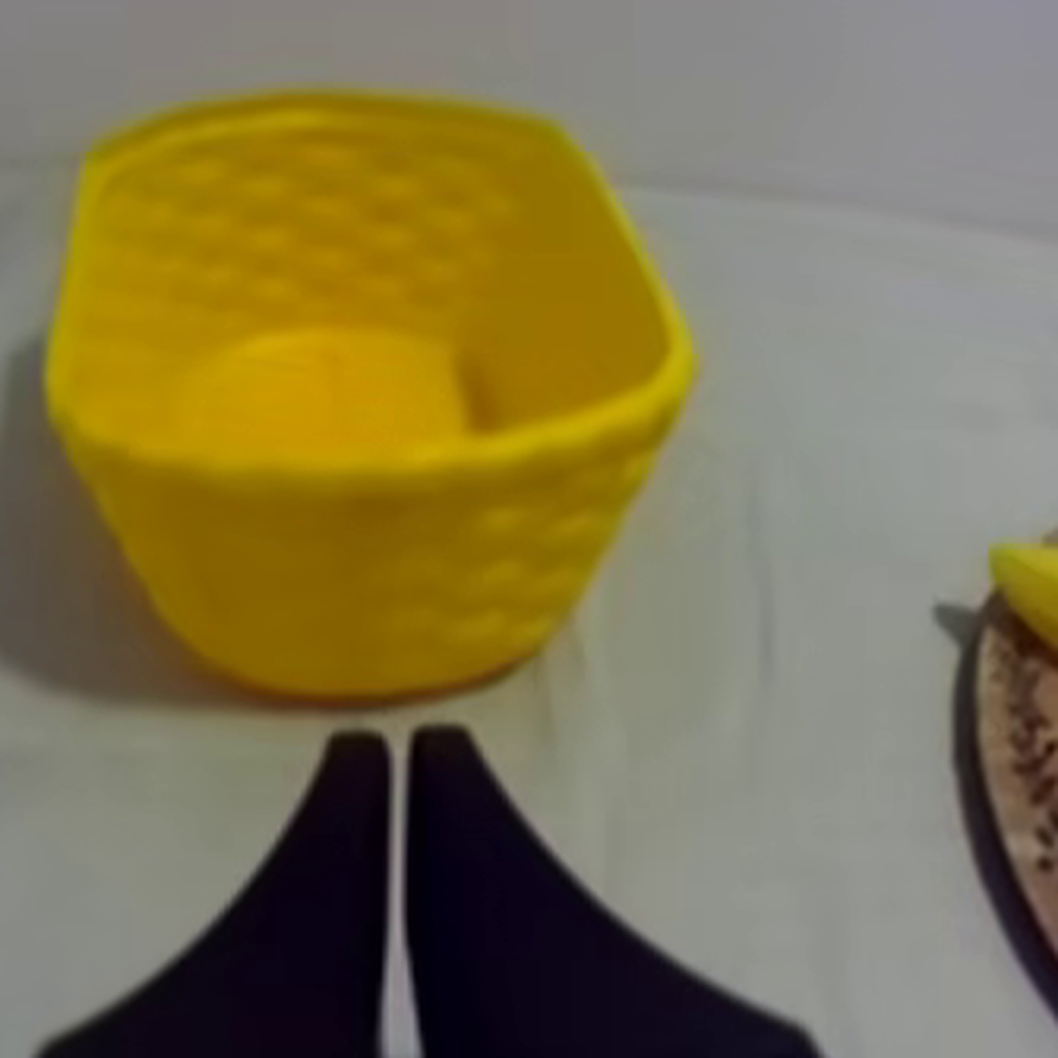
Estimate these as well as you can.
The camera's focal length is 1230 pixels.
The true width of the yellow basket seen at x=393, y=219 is 0.182 m.
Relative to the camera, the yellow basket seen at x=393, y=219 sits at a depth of 0.503 m.
